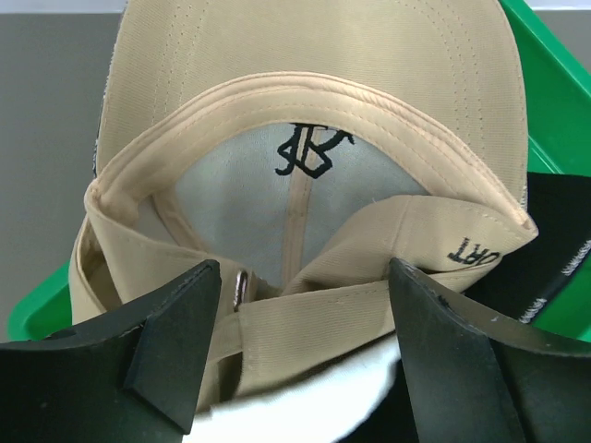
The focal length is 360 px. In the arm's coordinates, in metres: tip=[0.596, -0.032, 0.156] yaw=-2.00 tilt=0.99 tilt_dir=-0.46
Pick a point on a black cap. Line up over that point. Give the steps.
Black cap: at (554, 278)
Where the gripper would land: (302, 268)
Error right in the image ≈ 0.099 m
Error up in the image ≈ -0.004 m
Image right, in the arm's axes = (cos(yaw), sin(yaw)) = (cos(-2.00), sin(-2.00)) = (-0.416, -0.909)
Image up, in the arm's axes = (-sin(yaw), cos(yaw)) = (0.909, -0.416)
Move = error right × image right + error up × image up = 0.099 × (-0.416, -0.909) + (-0.004) × (0.909, -0.416) = (-0.045, -0.088) m
Goal = tip + move = (0.596, -0.032) + (-0.045, -0.088) = (0.551, -0.120) m
Distance to move = √((-0.045)² + (-0.088)²) = 0.099 m
Already lined up (within 0.02 m)? 0.099 ≥ 0.02, so no
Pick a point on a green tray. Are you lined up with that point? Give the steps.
Green tray: at (554, 102)
Where the gripper would land: (302, 268)
Error right in the image ≈ 0.175 m
Error up in the image ≈ 0.110 m
Image right, in the arm's axes = (cos(yaw), sin(yaw)) = (cos(-2.00), sin(-2.00)) = (-0.416, -0.909)
Image up, in the arm's axes = (-sin(yaw), cos(yaw)) = (0.909, -0.416)
Move = error right × image right + error up × image up = 0.175 × (-0.416, -0.909) + 0.110 × (0.909, -0.416) = (0.027, -0.205) m
Goal = tip + move = (0.596, -0.032) + (0.027, -0.205) = (0.623, -0.237) m
Distance to move = √(0.027² + (-0.205)²) = 0.207 m
Lined up (within 0.02 m)? 0.207 ≥ 0.02, so no
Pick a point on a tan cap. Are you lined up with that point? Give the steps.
Tan cap: at (305, 111)
Where the gripper would land: (302, 268)
Error right in the image ≈ 0.002 m
Error up in the image ≈ 0.072 m
Image right, in the arm's axes = (cos(yaw), sin(yaw)) = (cos(-2.00), sin(-2.00)) = (-0.416, -0.909)
Image up, in the arm's axes = (-sin(yaw), cos(yaw)) = (0.909, -0.416)
Move = error right × image right + error up × image up = 0.002 × (-0.416, -0.909) + 0.072 × (0.909, -0.416) = (0.065, -0.032) m
Goal = tip + move = (0.596, -0.032) + (0.065, -0.032) = (0.661, -0.064) m
Distance to move = √(0.065² + (-0.032)²) = 0.072 m
Lined up (within 0.02 m)? 0.072 ≥ 0.02, so no
